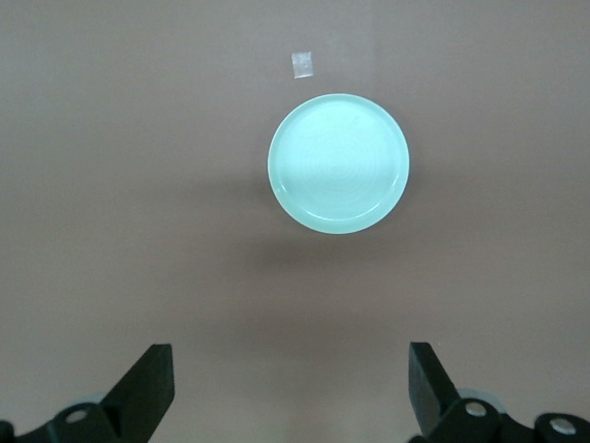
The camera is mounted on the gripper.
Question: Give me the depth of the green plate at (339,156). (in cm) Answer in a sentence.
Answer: The depth of the green plate at (339,156) is 53.4 cm.

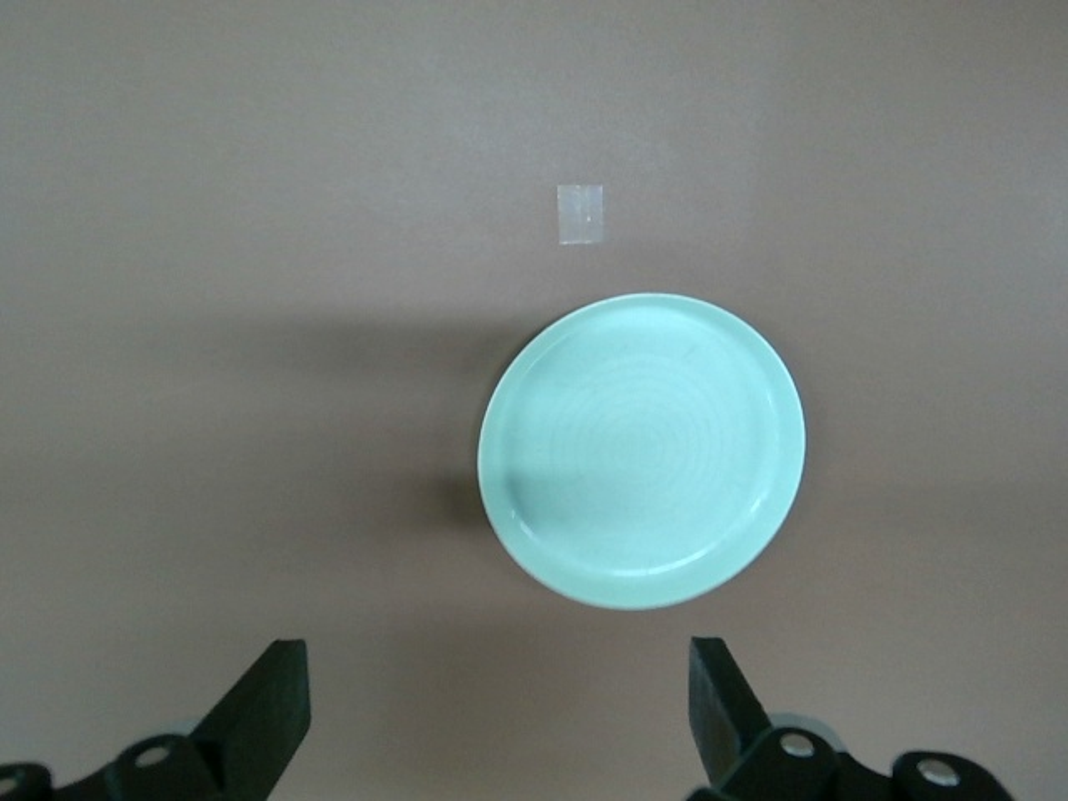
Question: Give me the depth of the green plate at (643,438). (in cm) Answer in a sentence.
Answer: The depth of the green plate at (643,438) is 37.1 cm.

